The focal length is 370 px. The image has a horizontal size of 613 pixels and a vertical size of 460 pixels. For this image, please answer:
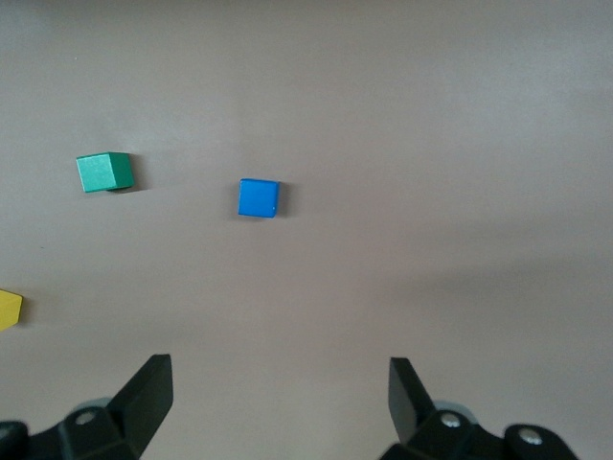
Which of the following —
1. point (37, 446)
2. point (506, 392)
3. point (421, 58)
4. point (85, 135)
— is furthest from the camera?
point (506, 392)

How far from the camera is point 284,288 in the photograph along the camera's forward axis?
0.575 meters

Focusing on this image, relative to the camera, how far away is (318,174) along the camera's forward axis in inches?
21.41

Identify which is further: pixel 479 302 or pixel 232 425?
pixel 232 425

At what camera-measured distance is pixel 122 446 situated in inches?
3.65

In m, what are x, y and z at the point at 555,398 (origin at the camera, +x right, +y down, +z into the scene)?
(0.397, 0.269, 0.592)

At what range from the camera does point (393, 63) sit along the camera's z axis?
51.4 centimetres

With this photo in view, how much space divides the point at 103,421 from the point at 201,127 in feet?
1.598

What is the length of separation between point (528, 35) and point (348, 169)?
303mm

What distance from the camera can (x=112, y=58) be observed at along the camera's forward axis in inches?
20.66

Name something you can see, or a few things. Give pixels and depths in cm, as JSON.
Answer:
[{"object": "blue cube", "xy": [260, 198], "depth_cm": 51.1}]

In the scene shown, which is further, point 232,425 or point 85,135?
point 232,425

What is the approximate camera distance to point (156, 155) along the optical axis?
546 millimetres

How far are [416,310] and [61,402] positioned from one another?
0.610 meters

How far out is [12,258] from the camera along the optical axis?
581 millimetres

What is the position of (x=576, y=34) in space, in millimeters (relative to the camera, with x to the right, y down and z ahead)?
(363, -267, 500)

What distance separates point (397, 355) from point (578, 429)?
32.5 centimetres

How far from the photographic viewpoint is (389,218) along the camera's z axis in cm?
55.1
